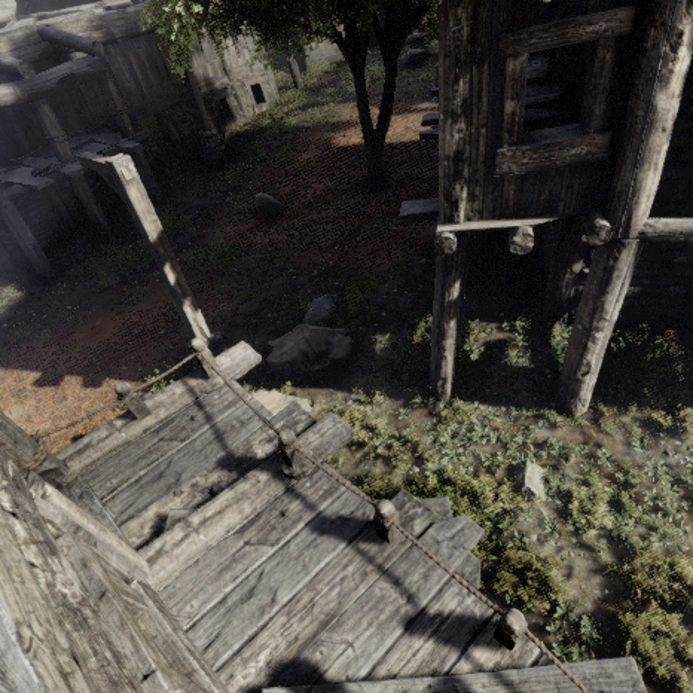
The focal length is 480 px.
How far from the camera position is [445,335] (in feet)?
25.9

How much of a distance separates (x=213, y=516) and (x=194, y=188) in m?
15.9

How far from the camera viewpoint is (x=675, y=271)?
8488 millimetres

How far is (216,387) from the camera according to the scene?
23.9 ft

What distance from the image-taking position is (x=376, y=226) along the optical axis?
46.4 feet

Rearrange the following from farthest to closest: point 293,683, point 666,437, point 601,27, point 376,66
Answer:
point 376,66 → point 666,437 → point 601,27 → point 293,683

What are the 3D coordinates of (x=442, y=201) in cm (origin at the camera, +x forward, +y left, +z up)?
(654, -134, 199)

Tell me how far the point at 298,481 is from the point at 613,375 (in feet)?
19.6

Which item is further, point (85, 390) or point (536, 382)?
point (85, 390)

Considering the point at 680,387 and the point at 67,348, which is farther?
the point at 67,348

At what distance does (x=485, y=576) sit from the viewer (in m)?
6.58

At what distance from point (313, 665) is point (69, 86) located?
16820mm

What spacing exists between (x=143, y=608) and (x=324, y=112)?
73.9ft

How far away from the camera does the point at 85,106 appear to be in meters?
17.1

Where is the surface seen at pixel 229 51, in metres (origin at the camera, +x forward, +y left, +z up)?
(21.56, 5.06, 12.94)

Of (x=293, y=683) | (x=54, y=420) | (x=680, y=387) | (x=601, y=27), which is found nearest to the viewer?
(x=293, y=683)

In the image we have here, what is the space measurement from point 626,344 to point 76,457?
9.36 meters

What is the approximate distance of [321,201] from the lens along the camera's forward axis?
631 inches

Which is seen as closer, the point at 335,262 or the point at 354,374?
the point at 354,374

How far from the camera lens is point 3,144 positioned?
51.2ft

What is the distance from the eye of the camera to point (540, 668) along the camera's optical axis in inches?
162

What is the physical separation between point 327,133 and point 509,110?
16.3 metres

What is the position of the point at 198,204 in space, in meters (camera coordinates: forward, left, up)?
(17.55, 5.26, 5.08)
